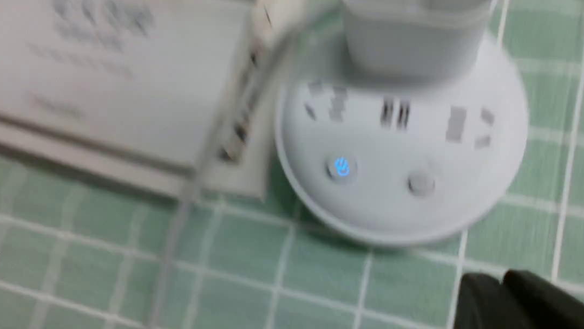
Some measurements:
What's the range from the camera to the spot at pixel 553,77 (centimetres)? 28.3 centimetres.
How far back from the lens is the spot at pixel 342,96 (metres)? It's 0.272 metres away.
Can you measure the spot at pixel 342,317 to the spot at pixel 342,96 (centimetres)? That's roughly 12.3 centimetres.
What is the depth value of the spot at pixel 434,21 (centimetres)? The depth is 21.4 centimetres.
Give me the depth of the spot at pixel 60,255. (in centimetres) Roughly 31.1 centimetres.
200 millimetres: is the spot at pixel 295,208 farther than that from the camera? Yes
